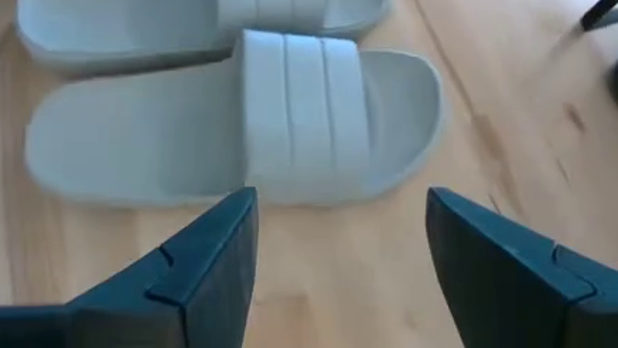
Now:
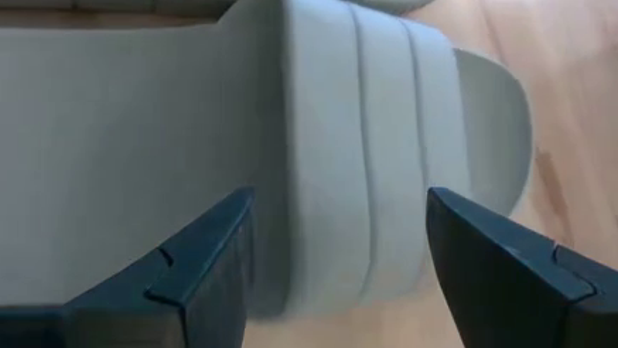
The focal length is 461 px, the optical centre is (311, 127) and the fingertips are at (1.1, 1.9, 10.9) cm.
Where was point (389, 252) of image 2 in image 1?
[302, 170]
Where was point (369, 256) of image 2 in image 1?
[289, 173]
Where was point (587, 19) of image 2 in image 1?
[521, 15]
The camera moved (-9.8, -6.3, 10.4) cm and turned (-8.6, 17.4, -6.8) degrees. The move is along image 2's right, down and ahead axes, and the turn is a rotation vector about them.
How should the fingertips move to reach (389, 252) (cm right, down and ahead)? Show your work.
Match in image 1: (302, 170)
Lens distortion: small
Corrected for the turn = (302, 170) rotated by (8.6, -17.4, 6.8) degrees = (156, 91)
Parallax in x = 156 - 389 = -233 px
Pixels from centre = 156 - 311 = -155 px
Depth = (focal length · move right - pixels from centre · move ahead) / parallax = (461 · (-9.8) - (-155) · 10.4) / (-233) = (-4517.8 - (-1612)) / (-233) = -2905.8 / (-233) = 12.5 cm
Right of the camera = (x - centre x) · depth / focal length = (389 - 311) · 12.5 / 461 = 2.1 cm
Down from the camera = (y - centre y) · depth / focal length = (252 - 127) · 12.5 / 461 = 3.4 cm
Offset = (right, down, depth) - fingertips = (2.1, 3.4, 12.5) - (1.1, 1.9, 10.9) = (1.0, 1.5, 1.6) cm
Between the fingers? no
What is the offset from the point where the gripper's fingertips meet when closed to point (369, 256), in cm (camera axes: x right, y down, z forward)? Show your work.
Match in image 1: (289, 173)
Lens distortion: small
Corrected for the turn = (289, 173) rotated by (8.6, -17.4, 6.8) degrees = (141, 92)
Parallax in x = 141 - 369 = -228 px
Pixels from centre = 141 - 311 = -170 px
Depth = (focal length · move right - pixels from centre · move ahead) / parallax = (461 · (-9.8) - (-170) · 10.4) / (-228) = (-4517.8 - (-1768)) / (-228) = -2749.8 / (-228) = 12.1 cm
Right of the camera = (x - centre x) · depth / focal length = (369 - 311) · 12.1 / 461 = 1.5 cm
Down from the camera = (y - centre y) · depth / focal length = (256 - 127) · 12.1 / 461 = 3.4 cm
Offset = (right, down, depth) - fingertips = (1.5, 3.4, 12.1) - (1.1, 1.9, 10.9) = (0.4, 1.5, 1.2) cm
Between the fingers? no
